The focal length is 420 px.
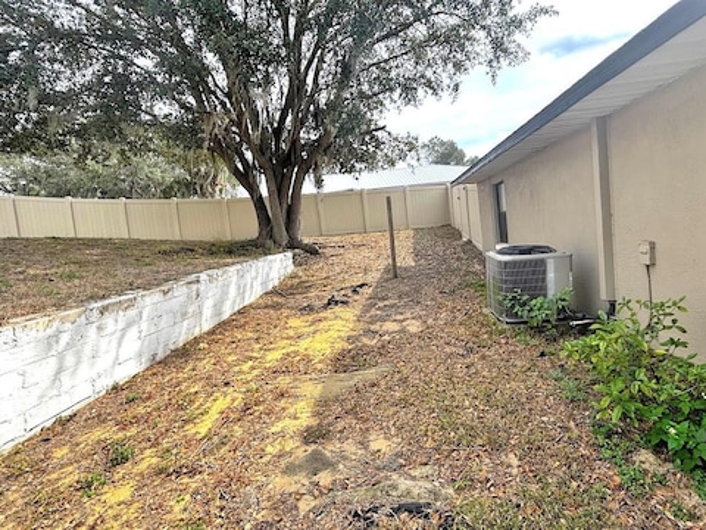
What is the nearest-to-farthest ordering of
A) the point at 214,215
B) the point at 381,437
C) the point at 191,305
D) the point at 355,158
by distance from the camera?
1. the point at 381,437
2. the point at 191,305
3. the point at 355,158
4. the point at 214,215

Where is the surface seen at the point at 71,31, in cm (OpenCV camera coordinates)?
(-511, -427, 821)

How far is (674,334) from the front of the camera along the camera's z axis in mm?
3162

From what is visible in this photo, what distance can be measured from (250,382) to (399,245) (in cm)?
989

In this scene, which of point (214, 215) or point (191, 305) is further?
point (214, 215)

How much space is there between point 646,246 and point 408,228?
15.0 m

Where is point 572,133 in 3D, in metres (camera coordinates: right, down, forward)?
(2.44, -1.46, 4.45)

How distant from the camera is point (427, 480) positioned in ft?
7.06

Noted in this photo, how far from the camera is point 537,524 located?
176cm

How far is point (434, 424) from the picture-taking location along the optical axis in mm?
2678

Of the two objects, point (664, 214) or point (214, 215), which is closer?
point (664, 214)

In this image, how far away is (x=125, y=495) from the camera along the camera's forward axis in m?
2.36

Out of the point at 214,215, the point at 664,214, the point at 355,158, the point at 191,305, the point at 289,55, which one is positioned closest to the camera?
the point at 664,214

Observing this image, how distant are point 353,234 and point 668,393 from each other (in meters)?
16.0

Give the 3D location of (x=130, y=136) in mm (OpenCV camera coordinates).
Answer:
(-5150, -3006, 10336)

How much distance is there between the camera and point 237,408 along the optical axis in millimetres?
3323

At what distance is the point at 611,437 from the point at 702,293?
4.49 ft

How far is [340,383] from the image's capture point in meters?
3.61

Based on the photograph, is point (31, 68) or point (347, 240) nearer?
point (31, 68)

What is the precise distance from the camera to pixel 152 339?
446 centimetres

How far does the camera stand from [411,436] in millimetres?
2591

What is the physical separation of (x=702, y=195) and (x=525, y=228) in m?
4.15

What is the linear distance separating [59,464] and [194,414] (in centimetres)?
81
